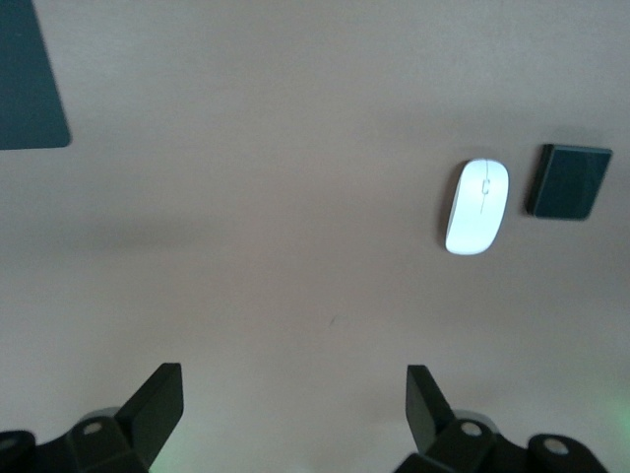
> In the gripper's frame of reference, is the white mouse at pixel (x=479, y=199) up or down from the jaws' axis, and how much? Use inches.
Up by 3.3 in
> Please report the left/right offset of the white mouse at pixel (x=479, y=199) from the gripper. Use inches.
Right by 7.3 in
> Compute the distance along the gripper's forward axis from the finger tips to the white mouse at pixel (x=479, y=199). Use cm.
25.9 cm
